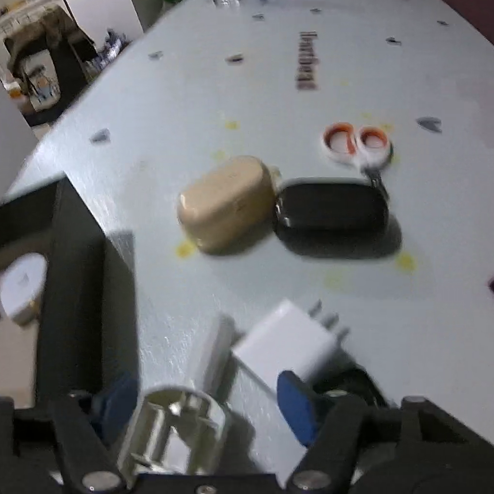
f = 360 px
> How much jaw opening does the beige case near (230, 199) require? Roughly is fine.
Approx. 46 millimeters.
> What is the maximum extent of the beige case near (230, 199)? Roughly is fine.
Approx. 69 millimeters.
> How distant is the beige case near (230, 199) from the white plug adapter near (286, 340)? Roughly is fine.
Approx. 99 millimeters.
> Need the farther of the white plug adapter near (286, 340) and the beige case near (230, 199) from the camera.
The beige case.
